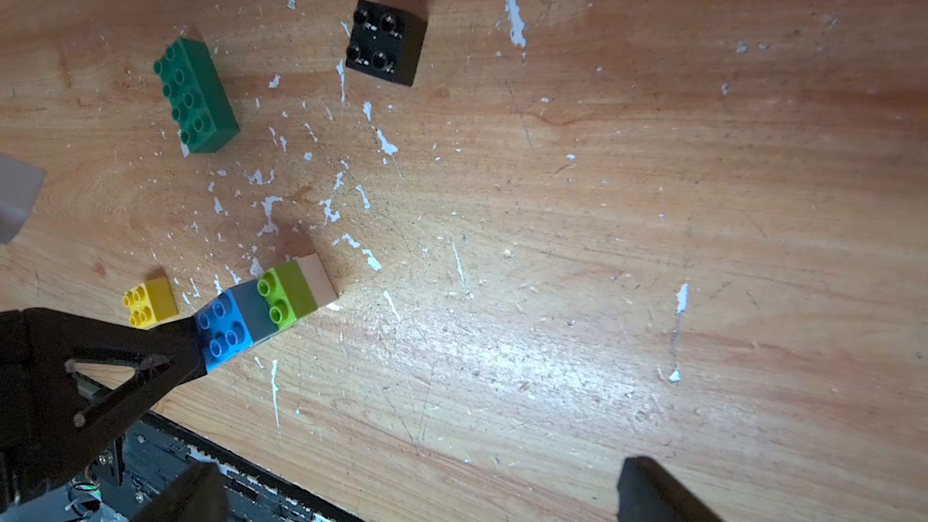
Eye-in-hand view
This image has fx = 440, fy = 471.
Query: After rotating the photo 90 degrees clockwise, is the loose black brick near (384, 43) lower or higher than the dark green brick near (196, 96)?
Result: lower
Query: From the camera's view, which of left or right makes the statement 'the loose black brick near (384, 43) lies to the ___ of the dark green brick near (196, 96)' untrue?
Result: left
